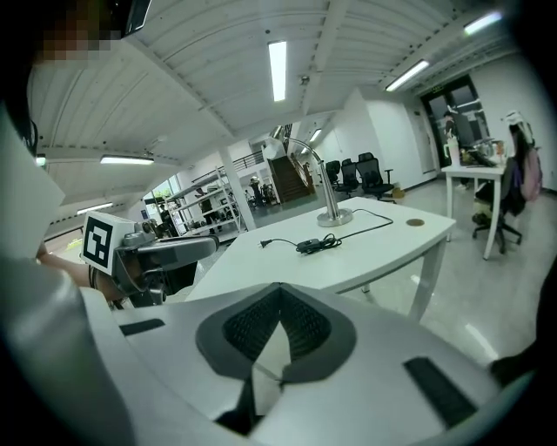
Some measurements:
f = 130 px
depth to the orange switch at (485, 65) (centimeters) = Can't see any orange switch.
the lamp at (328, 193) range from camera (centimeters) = 50
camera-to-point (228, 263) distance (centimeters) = 48
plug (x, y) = (265, 243)
